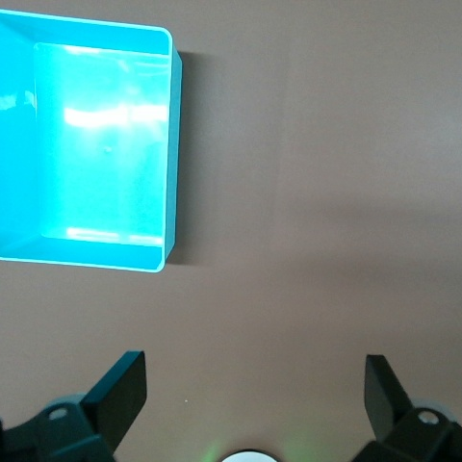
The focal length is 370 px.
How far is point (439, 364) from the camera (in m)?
0.69
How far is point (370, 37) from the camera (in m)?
0.56
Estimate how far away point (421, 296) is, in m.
0.66
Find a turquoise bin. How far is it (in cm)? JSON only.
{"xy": [80, 93], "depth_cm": 57.0}
